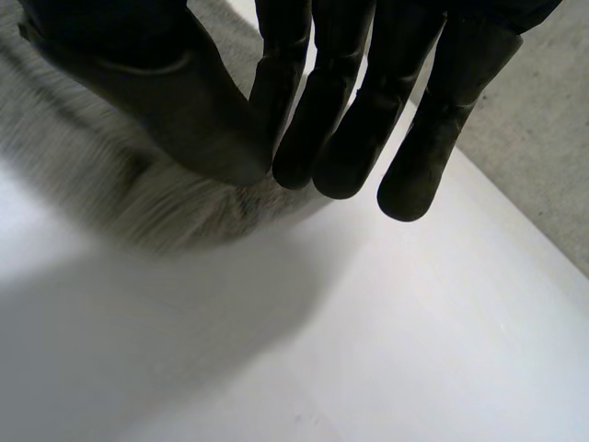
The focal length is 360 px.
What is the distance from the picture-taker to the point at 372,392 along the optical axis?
160mm

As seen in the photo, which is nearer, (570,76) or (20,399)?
(20,399)

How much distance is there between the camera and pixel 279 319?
0.156 metres

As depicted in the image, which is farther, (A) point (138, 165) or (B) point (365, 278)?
(B) point (365, 278)

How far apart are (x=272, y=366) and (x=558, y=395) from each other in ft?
0.760

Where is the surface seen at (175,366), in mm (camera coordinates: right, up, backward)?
(-38, -49, -119)

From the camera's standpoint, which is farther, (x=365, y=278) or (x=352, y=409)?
(x=365, y=278)

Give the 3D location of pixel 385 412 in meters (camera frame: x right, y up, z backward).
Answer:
(0.041, -0.085, -0.157)

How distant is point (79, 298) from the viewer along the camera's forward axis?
11.6cm

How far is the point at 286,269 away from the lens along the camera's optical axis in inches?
7.04

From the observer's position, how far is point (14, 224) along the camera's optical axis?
11.9cm

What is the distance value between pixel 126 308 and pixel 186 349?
0.025 meters

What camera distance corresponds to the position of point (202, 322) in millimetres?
135

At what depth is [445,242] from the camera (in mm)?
304

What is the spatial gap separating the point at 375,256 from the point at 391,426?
101mm

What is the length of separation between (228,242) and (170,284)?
3.8 cm

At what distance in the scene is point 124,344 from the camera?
115 millimetres

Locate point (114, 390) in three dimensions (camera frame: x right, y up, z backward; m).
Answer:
(-0.052, -0.051, -0.105)

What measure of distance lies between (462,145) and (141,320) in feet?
1.920

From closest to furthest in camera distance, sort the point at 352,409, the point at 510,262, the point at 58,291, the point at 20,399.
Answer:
the point at 20,399, the point at 58,291, the point at 352,409, the point at 510,262

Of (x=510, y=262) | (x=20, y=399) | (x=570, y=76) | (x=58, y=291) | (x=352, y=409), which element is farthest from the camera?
(x=570, y=76)

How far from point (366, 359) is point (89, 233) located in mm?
131

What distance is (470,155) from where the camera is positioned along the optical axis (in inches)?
22.81
